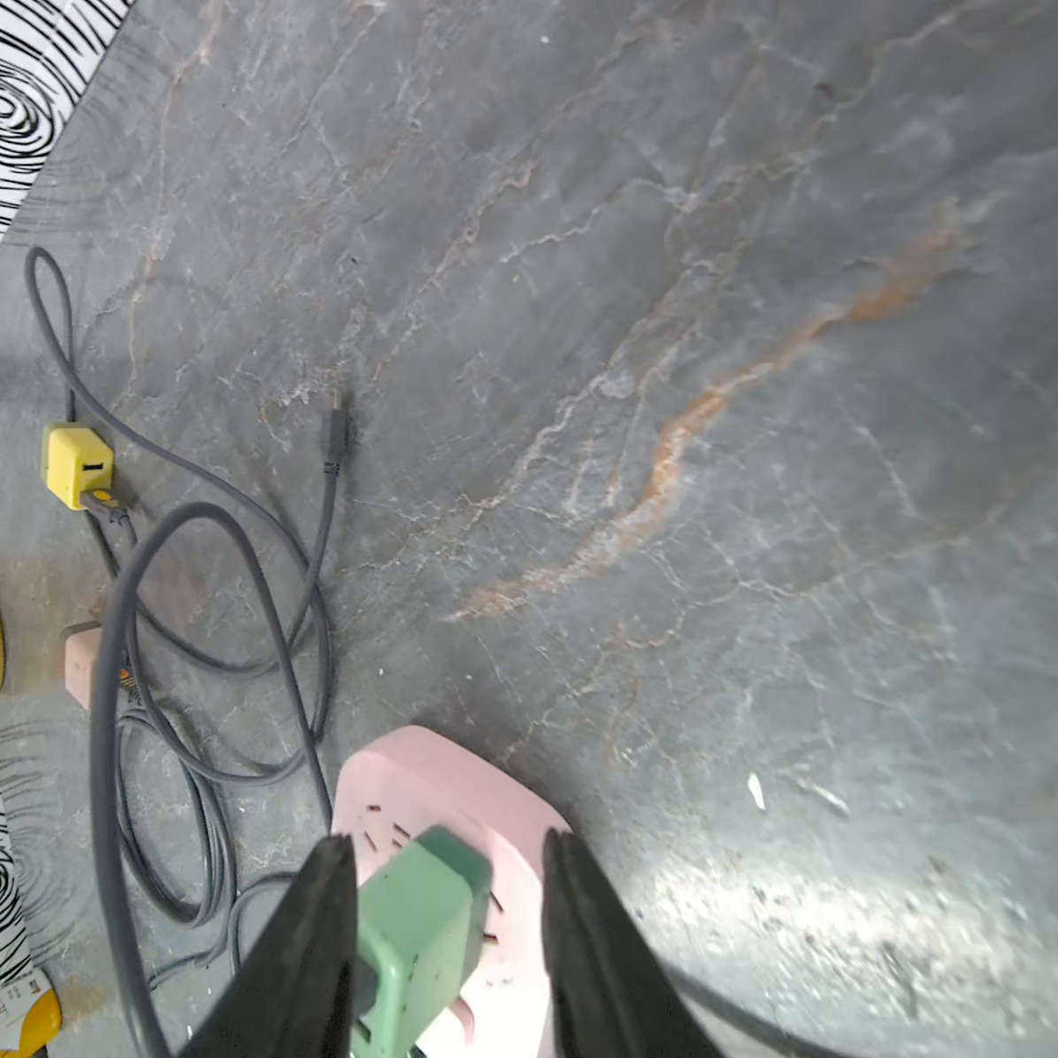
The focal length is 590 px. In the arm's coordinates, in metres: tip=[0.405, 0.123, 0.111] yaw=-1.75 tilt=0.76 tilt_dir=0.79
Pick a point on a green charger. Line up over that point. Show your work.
Green charger: pixel (428, 894)
Where the gripper would land: (668, 693)
Error right in the picture ≈ -0.050 m
Error up in the picture ≈ -0.053 m
Picture right, in the arm's axes = (cos(yaw), sin(yaw)) = (cos(-1.75), sin(-1.75)) = (-0.178, -0.984)
Picture up, in the arm's axes = (-sin(yaw), cos(yaw)) = (0.984, -0.178)
Move = error right * picture right + error up * picture up = -0.050 * (-0.178, -0.984) + (-0.053) * (0.984, -0.178) = (-0.043, 0.059) m
Target = tip + move = (0.405, 0.123) + (-0.043, 0.059) = (0.362, 0.182) m
Distance to move = sqrt((-0.043)^2 + 0.059^2) = 0.073 m
Lined up already (within 0.02 m)? 0.073 >= 0.02, so no
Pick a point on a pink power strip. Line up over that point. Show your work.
Pink power strip: pixel (410, 784)
Where the gripper would land: (668, 693)
Error right in the picture ≈ -0.077 m
Error up in the picture ≈ -0.038 m
Picture right, in the arm's axes = (cos(yaw), sin(yaw)) = (cos(-1.75), sin(-1.75)) = (-0.178, -0.984)
Picture up, in the arm's axes = (-sin(yaw), cos(yaw)) = (0.984, -0.178)
Move = error right * picture right + error up * picture up = -0.077 * (-0.178, -0.984) + (-0.038) * (0.984, -0.178) = (-0.024, 0.083) m
Target = tip + move = (0.405, 0.123) + (-0.024, 0.083) = (0.381, 0.206) m
Distance to move = sqrt((-0.024)^2 + 0.083^2) = 0.086 m
Lined up already (within 0.02 m)? 0.086 >= 0.02, so no
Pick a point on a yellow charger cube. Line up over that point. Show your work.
Yellow charger cube: pixel (75, 453)
Where the gripper would land: (668, 693)
Error right in the picture ≈ -0.357 m
Error up in the picture ≈ 0.077 m
Picture right, in the arm's axes = (cos(yaw), sin(yaw)) = (cos(-1.75), sin(-1.75)) = (-0.178, -0.984)
Picture up, in the arm's axes = (-sin(yaw), cos(yaw)) = (0.984, -0.178)
Move = error right * picture right + error up * picture up = -0.357 * (-0.178, -0.984) + 0.077 * (0.984, -0.178) = (0.139, 0.338) m
Target = tip + move = (0.405, 0.123) + (0.139, 0.338) = (0.544, 0.461) m
Distance to move = sqrt(0.139^2 + 0.338^2) = 0.365 m
Lined up already (within 0.02 m)? 0.365 >= 0.02, so no
